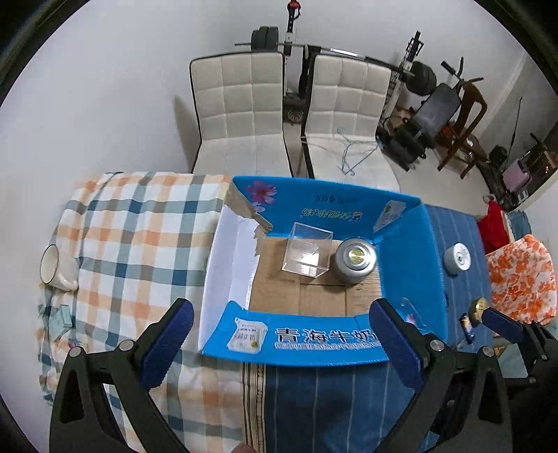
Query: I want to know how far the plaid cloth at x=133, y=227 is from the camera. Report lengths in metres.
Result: The distance between the lens and the plaid cloth at x=133, y=227 is 0.383 m.
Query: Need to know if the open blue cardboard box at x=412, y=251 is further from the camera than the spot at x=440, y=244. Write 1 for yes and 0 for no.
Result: 0
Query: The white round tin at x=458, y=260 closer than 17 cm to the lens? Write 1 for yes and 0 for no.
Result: 0
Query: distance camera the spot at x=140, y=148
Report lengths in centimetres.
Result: The spot at x=140, y=148 appears at a camera distance of 67.1 cm.
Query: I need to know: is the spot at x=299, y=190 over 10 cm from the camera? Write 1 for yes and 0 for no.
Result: 1
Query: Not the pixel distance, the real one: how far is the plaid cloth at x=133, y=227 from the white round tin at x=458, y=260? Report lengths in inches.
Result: The vector from the plaid cloth at x=133, y=227 to the white round tin at x=458, y=260 has a length of 28.6 in.
